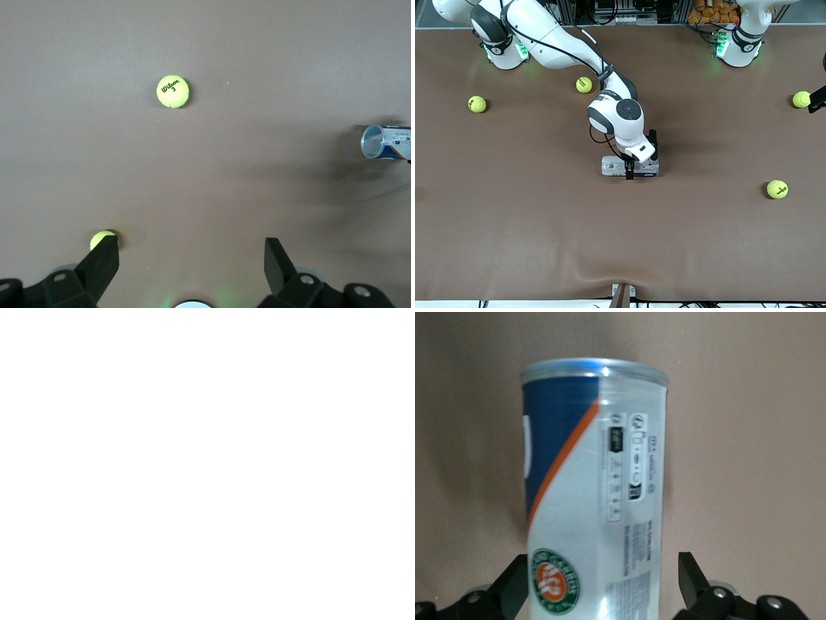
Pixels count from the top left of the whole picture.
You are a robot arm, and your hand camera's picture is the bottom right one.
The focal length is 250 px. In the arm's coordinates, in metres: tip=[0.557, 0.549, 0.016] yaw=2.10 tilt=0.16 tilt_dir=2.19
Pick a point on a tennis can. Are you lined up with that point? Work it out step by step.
Tennis can: pixel (594, 479)
Spot straight below the gripper: (605, 557)
Error right in the image ~ -0.009 m
Error up in the image ~ 0.061 m
Image right, in the arm's axes = (cos(yaw), sin(yaw)) = (cos(2.10), sin(2.10)) = (-0.505, 0.863)
Image up, in the arm's axes = (-sin(yaw), cos(yaw)) = (-0.863, -0.505)
Move = error right * image right + error up * image up = -0.009 * (-0.505, 0.863) + 0.061 * (-0.863, -0.505) = (-0.048, -0.039) m
Goal = tip + move = (0.557, 0.549) + (-0.048, -0.039) = (0.509, 0.510) m
Length of the move = sqrt((-0.048)**2 + (-0.039)**2) = 0.062 m
Lined up (within 0.02 m)? 0.062 >= 0.02, so no
